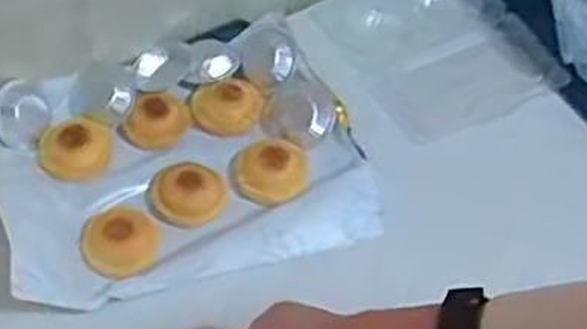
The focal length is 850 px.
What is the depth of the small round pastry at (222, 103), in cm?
81.9
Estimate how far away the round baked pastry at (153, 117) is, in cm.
81.0
